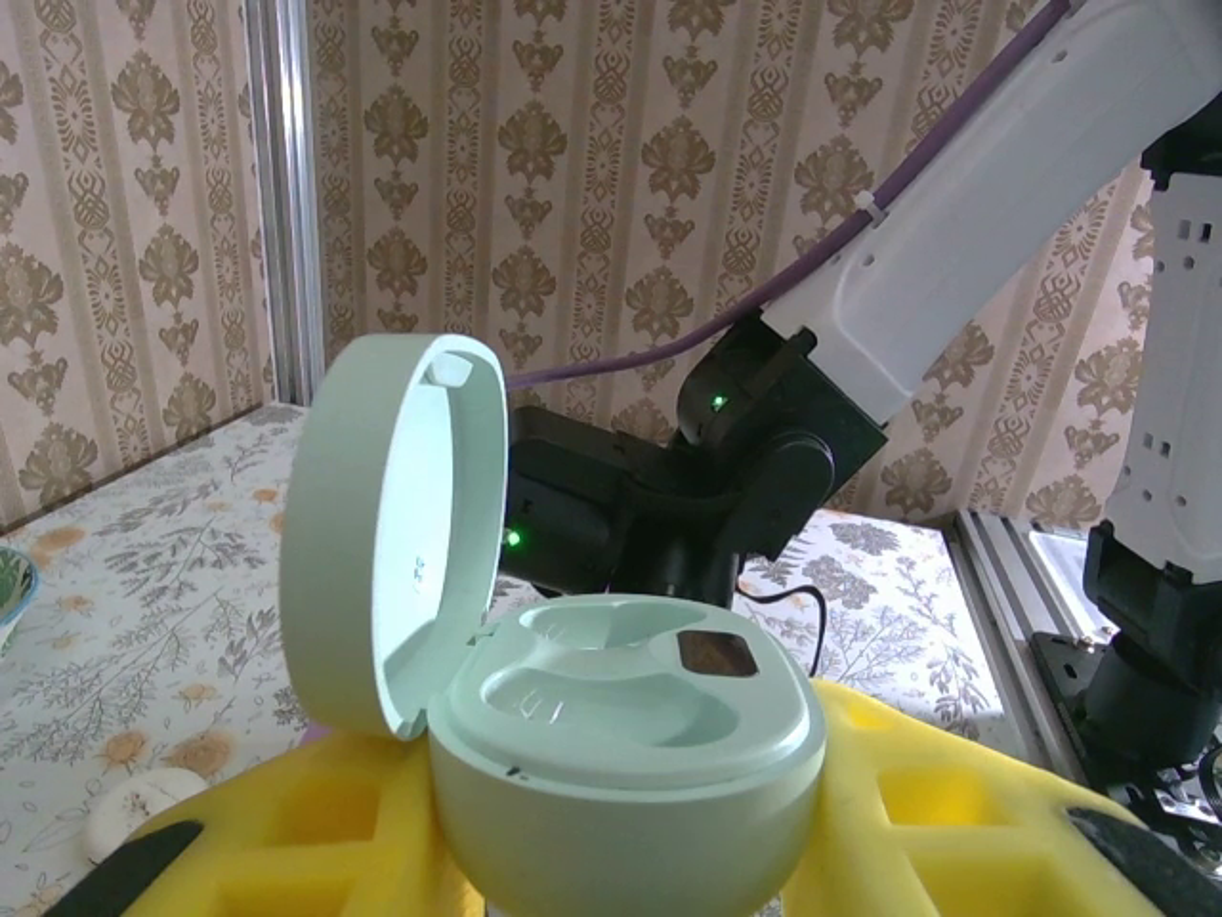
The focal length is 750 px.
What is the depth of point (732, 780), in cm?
6.8
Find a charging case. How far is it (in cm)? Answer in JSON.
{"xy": [625, 744], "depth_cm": 7.1}
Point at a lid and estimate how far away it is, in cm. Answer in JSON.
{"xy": [440, 428], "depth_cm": 10.4}
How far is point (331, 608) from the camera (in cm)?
6.9
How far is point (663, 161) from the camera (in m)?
0.687
